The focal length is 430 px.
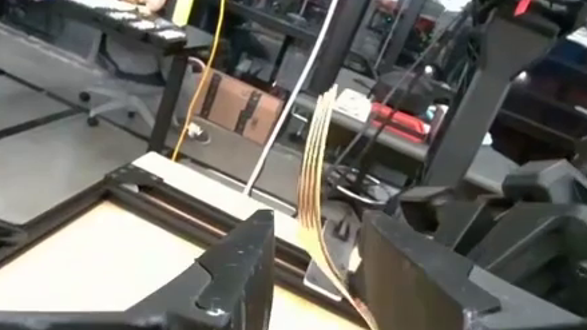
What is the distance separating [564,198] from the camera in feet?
0.50

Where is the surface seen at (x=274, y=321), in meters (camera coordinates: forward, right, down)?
(0.478, -0.021, 0.172)

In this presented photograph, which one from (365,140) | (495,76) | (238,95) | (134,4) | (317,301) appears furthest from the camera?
(238,95)

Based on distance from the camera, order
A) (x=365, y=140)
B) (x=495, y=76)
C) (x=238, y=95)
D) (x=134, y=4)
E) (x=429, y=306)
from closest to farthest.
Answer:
(x=429, y=306)
(x=495, y=76)
(x=365, y=140)
(x=134, y=4)
(x=238, y=95)

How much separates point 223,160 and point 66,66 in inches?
60.39

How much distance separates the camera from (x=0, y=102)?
234.5cm

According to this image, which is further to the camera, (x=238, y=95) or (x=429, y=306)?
(x=238, y=95)

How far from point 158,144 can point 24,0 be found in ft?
2.92

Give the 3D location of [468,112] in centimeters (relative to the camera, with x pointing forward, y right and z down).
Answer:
(46.1, 18.2, -5.5)

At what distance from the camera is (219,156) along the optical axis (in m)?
2.75

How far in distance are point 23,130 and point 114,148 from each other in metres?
0.47

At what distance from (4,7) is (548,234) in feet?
13.56

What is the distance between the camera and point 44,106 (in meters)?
2.49

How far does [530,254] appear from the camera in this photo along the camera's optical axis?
0.458ft

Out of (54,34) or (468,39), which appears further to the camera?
(54,34)

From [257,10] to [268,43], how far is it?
259 millimetres

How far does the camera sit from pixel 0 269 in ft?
1.30

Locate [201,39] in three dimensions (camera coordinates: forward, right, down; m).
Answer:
(2.065, -0.450, -0.611)

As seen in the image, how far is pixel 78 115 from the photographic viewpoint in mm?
2560

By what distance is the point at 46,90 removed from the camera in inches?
105.96

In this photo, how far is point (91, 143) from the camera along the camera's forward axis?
233.8cm

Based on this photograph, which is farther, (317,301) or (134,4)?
(134,4)

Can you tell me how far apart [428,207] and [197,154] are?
2.50 meters
